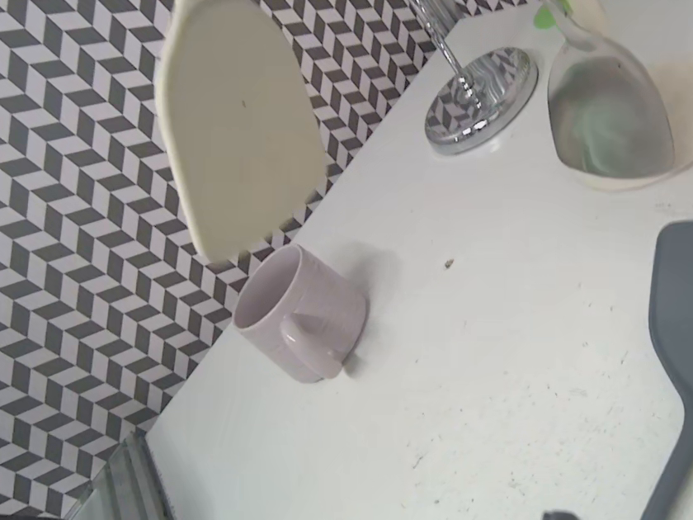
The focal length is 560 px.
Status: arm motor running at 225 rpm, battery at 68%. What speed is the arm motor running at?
225 rpm

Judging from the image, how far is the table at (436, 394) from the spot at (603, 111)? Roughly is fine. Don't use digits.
twenty-two centimetres

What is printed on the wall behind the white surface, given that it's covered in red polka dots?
The wall has no red polka dots; it has a grey and white zigzag pattern.

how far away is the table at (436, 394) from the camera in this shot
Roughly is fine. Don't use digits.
forty-one centimetres

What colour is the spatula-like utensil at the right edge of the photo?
Dark grey

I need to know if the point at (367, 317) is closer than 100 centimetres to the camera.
yes

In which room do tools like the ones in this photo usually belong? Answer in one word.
Kitchen

